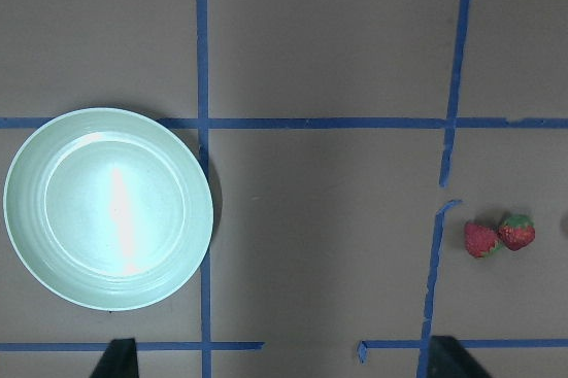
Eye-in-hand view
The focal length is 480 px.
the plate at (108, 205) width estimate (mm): 195
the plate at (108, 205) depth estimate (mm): 476
